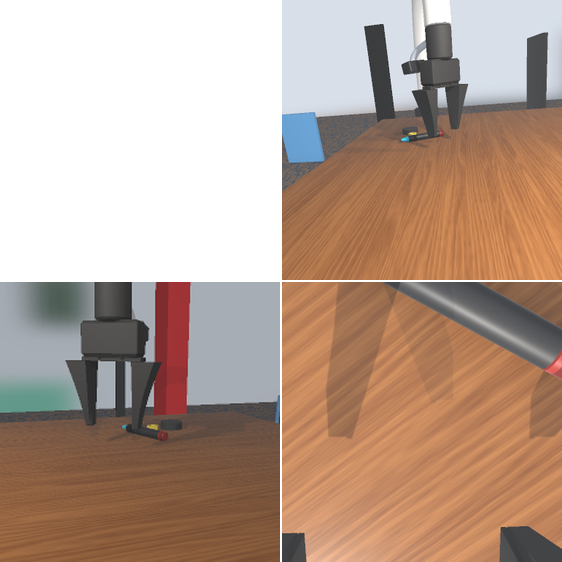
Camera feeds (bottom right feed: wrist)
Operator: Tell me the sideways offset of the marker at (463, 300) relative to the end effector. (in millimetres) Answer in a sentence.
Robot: I'd say 20 millimetres right.
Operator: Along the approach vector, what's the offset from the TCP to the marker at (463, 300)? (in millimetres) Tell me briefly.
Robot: 16 millimetres forward.
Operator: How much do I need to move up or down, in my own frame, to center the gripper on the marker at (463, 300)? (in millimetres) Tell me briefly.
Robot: 81 millimetres up in the tool frame.
